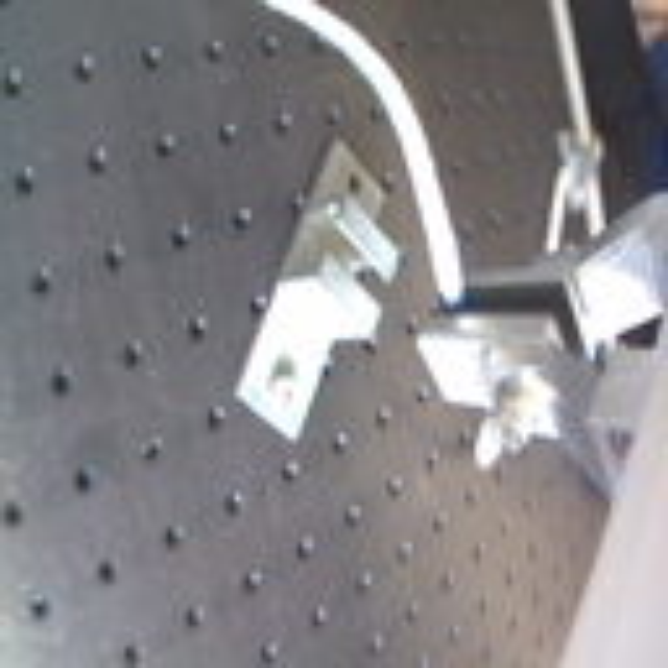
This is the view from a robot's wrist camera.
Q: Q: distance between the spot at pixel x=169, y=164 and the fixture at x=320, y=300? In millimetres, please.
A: About 64 millimetres.
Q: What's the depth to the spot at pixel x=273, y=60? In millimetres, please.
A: 208 millimetres, roughly.
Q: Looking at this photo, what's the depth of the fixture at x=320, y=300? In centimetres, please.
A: Maybe 19.5 centimetres.
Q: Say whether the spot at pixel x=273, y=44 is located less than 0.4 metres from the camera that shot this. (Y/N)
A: Y
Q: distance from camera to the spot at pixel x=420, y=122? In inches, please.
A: About 10.1 inches.
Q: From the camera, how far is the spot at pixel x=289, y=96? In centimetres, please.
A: The depth is 21.2 centimetres.
